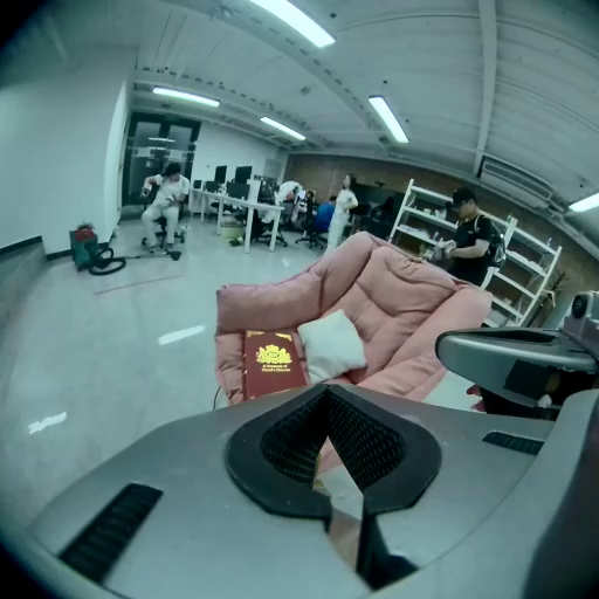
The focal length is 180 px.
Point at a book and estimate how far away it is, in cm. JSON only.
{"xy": [270, 360], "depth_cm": 48.8}
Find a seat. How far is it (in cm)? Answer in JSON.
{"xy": [400, 293], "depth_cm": 61.5}
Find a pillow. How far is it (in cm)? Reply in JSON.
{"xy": [330, 344], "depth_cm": 57.1}
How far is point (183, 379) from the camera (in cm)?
77.3
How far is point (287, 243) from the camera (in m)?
3.362
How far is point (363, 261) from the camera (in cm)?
74.5
